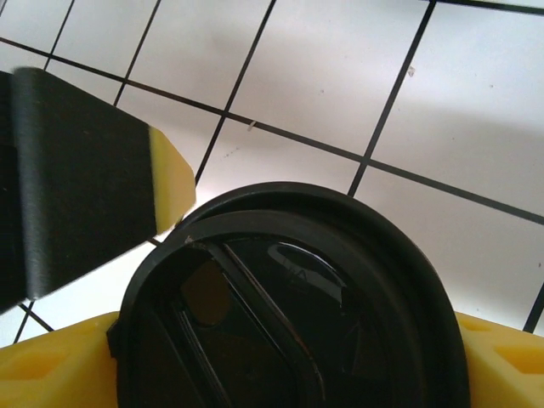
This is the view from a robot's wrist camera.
1. What's the distance from my viewpoint to pixel (118, 116), in millimetres?
99
2. Estimate depth: pixel (45, 246). [millimetres]
85
3. the depth at pixel (370, 30), in millimetres?
199
4. Find the depth of pixel (541, 301). [millimetres]
152
5. Who's farther from the camera here, pixel (385, 176) or pixel (230, 155)?
pixel (230, 155)
6. What's the camera's distance to pixel (523, 16), in millimetres?
171
